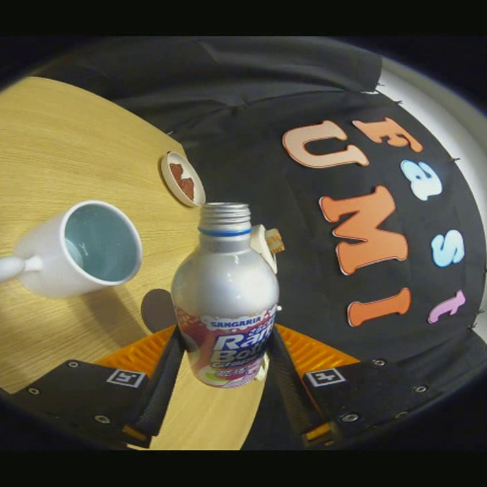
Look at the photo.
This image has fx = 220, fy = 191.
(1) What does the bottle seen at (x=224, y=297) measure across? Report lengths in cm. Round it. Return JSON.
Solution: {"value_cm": 6}
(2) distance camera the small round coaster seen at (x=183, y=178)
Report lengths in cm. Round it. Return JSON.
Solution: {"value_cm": 63}
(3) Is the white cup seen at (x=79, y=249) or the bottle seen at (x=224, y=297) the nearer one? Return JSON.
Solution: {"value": "bottle"}
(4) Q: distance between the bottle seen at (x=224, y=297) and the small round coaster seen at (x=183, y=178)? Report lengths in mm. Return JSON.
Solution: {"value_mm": 603}
